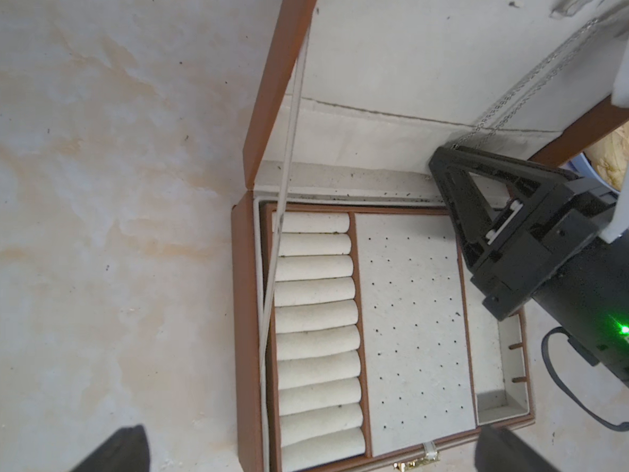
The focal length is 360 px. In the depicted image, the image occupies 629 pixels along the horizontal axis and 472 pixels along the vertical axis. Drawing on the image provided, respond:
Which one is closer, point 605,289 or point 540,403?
point 605,289

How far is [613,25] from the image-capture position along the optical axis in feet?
0.523

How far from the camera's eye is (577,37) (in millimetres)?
163

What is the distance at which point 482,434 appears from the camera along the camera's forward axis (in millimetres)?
92

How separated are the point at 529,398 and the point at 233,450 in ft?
0.732

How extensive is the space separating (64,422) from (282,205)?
18.6 cm

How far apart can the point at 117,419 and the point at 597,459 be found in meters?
0.485

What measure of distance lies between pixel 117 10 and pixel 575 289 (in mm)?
335

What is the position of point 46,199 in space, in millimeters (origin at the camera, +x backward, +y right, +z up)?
(-225, -174, 22)

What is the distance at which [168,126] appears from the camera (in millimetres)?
262

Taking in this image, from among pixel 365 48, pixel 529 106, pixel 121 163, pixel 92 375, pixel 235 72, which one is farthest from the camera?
pixel 235 72

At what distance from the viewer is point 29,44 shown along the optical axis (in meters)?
0.232

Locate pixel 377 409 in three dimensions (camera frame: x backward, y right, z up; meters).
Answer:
(-0.224, 0.039, -0.100)

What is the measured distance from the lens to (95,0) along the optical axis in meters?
0.252

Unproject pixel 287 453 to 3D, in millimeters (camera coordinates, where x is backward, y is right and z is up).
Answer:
(-197, -15, -112)

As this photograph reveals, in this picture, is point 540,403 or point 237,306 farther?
point 540,403

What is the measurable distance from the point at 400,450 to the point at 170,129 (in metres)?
0.258

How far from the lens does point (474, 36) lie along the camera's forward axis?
0.156 meters

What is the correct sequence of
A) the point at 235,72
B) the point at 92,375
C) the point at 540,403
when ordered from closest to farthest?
the point at 92,375
the point at 235,72
the point at 540,403

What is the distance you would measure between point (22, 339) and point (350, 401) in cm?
20.3

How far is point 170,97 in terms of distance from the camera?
10.43 inches

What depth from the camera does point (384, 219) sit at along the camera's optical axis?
24.3 centimetres
